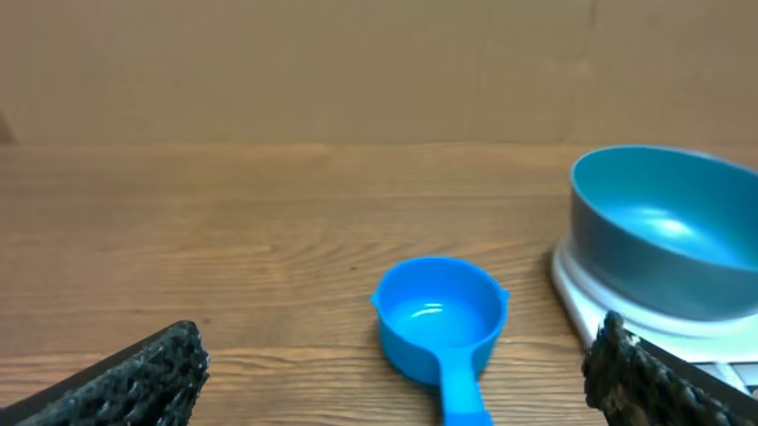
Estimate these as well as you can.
### What distance along the pointing axis separates the jaws from the bright blue bowl at (694, 231) (centimetres)? No need to be exact. Answer in JSON.
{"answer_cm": 24}

### left or right for the bright blue bowl at (694, 231)
Answer in JSON.
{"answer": "right"}

### How far in front of the tool tip does the small blue scoop at (438, 323) sit along the approach axis, ignoring sideways offset (centimetres)? No need to be exact. Answer in JSON.
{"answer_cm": 16}

### Checking alignment with the small blue scoop at (438, 323): does the arm go left or right? Answer in JSON.
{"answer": "right"}

